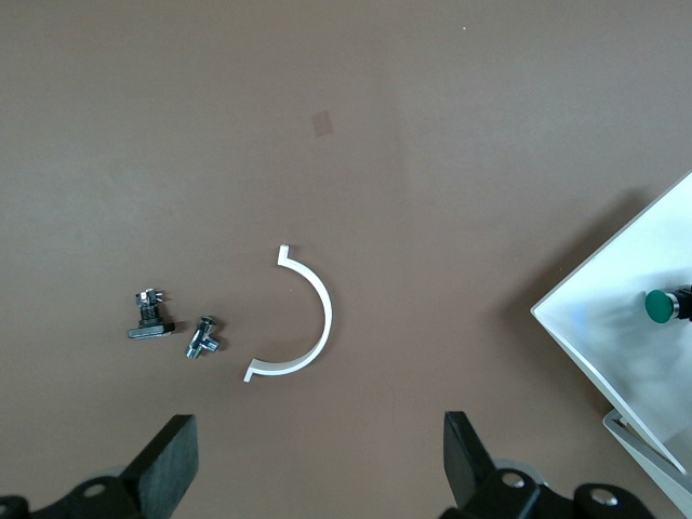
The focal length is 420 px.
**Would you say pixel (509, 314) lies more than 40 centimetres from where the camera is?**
Yes

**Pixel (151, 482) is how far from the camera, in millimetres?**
From the lens, pixel (151, 482) is about 117 millimetres away.

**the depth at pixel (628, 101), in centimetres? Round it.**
Pixel (628, 101) sits 54 centimetres from the camera.

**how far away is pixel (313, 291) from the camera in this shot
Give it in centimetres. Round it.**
Pixel (313, 291) has a depth from the camera of 58 centimetres.

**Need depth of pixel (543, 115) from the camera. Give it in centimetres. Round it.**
In camera coordinates, pixel (543, 115) has a depth of 54 centimetres.

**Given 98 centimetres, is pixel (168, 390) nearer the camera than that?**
Yes

